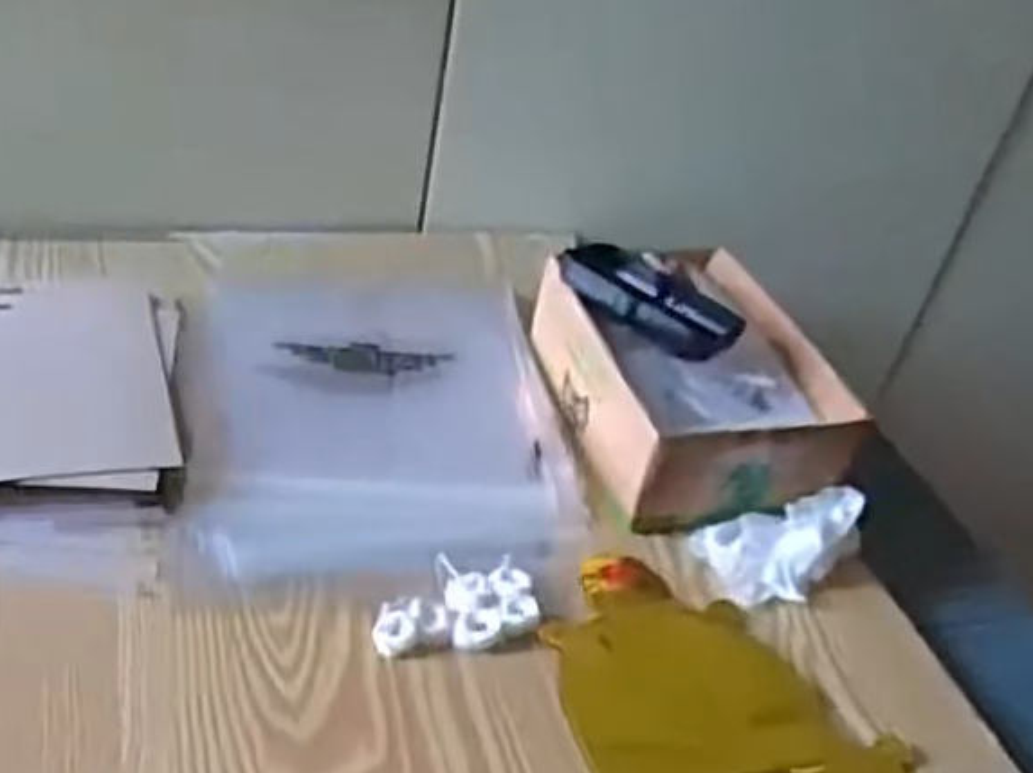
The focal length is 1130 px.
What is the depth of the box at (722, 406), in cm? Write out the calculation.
Edges: (554, 397), (859, 400)
True size ≈ 18.0 cm
Size in the image = sqrt((859 - 554)^2 + (400 - 397)^2) = 305 px
Distance from the camera = focal length * true size / size in the image = 1130 * 18.0 / 305 = 66.7 cm
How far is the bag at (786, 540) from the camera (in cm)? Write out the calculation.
Edges: (689, 553), (866, 499)
True size ≈ 9.7 cm
Size in the image = sqrt((866 - 689)^2 + (553 - 499)^2) = 185 px
Distance from the camera = focal length * true size / size in the image = 1130 * 9.7 / 185 = 59.2 cm
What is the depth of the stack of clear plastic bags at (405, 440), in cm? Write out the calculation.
Edges: (176, 513), (585, 513)
True size ≈ 24.6 cm
Size in the image = 585 - 176 = 409 px
Distance from the camera = focal length * true size / size in the image = 1130 * 24.6 / 409 = 68.0 cm
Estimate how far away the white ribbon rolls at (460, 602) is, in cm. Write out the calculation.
Edges: (372, 626), (543, 612)
True size ≈ 8.4 cm
Size in the image = sqrt((543 - 372)^2 + (626 - 612)^2) = 172 px
Distance from the camera = focal length * true size / size in the image = 1130 * 8.4 / 172 = 55.2 cm
